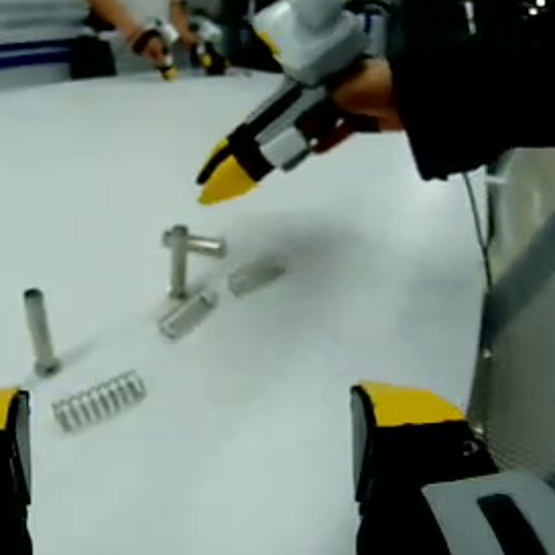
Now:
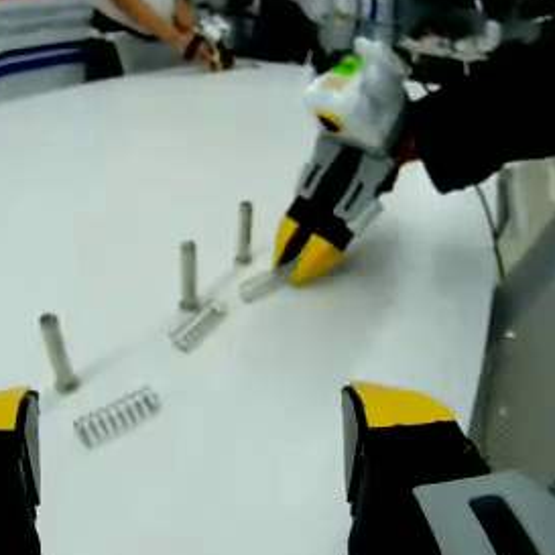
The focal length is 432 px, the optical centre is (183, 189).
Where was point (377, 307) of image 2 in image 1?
[368, 305]
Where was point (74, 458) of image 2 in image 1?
[56, 445]
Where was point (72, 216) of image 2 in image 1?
[59, 203]
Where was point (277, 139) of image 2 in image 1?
hidden
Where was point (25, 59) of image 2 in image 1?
[17, 55]
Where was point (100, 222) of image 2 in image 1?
[88, 210]
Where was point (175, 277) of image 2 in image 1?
[164, 264]
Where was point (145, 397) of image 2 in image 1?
[129, 382]
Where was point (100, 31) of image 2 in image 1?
[94, 30]
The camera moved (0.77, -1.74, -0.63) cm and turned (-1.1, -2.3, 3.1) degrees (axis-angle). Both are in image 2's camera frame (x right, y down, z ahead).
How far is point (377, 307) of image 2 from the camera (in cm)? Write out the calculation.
Same point in image 1: (368, 305)
Lens distortion: too large to triangulate
Depth ≈ 31.7 cm
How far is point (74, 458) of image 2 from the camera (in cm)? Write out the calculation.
Same point in image 1: (56, 445)
Lens distortion: too large to triangulate
Depth ≈ 20.2 cm
